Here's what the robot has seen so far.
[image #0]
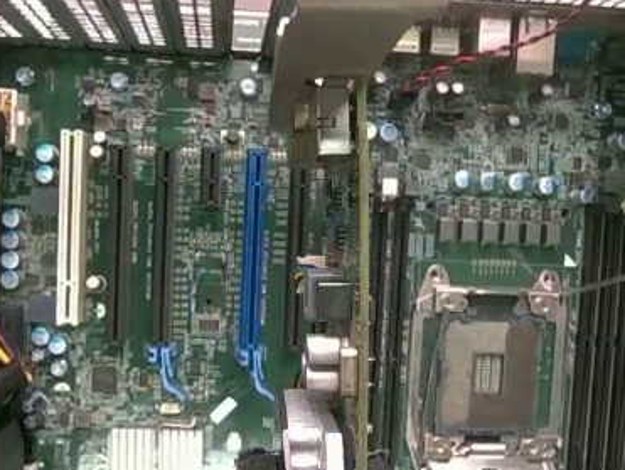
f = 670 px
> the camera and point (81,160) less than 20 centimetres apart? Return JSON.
{"value": false}
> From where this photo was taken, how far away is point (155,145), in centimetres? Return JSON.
{"value_cm": 30.3}
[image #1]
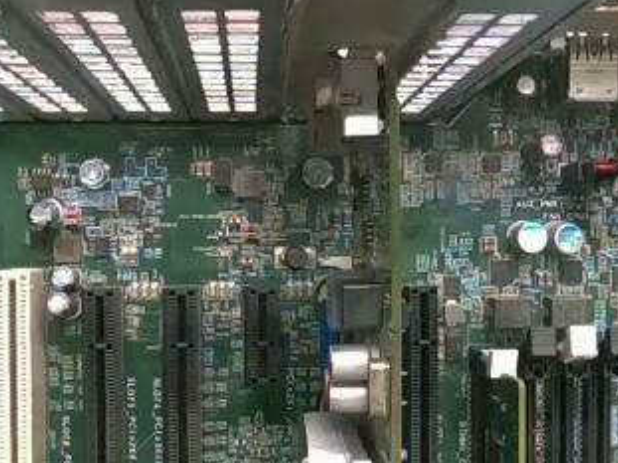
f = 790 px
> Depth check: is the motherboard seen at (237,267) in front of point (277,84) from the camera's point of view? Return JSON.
{"value": false}
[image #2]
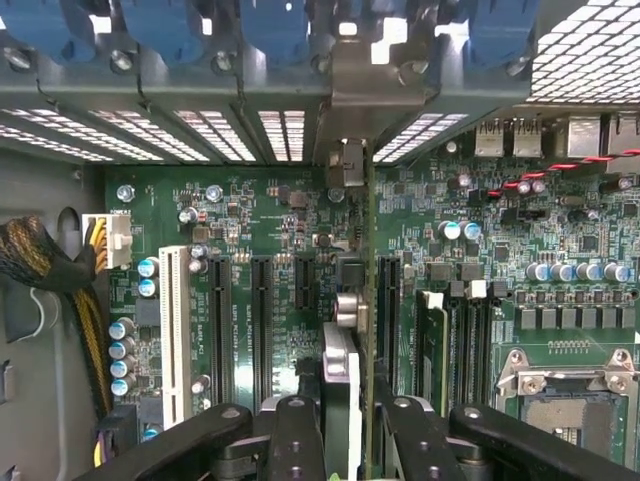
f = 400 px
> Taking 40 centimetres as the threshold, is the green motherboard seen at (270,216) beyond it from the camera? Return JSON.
{"value": false}
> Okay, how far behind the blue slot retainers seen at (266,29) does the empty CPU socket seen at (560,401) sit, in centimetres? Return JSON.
{"value_cm": 12.9}
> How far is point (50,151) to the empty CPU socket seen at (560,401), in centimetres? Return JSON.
{"value_cm": 25.7}
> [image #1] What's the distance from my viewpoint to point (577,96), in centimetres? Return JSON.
{"value_cm": 19.9}
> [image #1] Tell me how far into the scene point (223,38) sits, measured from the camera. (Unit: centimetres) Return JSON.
{"value_cm": 12.9}
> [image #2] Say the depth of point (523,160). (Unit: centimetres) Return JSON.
{"value_cm": 19.3}
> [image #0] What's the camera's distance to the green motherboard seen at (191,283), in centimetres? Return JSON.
{"value_cm": 30.5}
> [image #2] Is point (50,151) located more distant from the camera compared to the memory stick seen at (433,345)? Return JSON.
{"value": false}
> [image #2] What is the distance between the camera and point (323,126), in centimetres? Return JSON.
{"value_cm": 10.7}
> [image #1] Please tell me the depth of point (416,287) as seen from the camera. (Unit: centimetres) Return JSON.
{"value_cm": 20.6}
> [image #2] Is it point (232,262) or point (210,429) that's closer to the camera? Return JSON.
{"value": "point (210,429)"}
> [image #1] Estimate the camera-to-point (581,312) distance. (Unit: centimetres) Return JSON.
{"value_cm": 21.0}
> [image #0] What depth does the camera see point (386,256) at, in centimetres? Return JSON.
{"value_cm": 31.5}
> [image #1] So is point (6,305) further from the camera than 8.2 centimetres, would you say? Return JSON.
{"value": true}
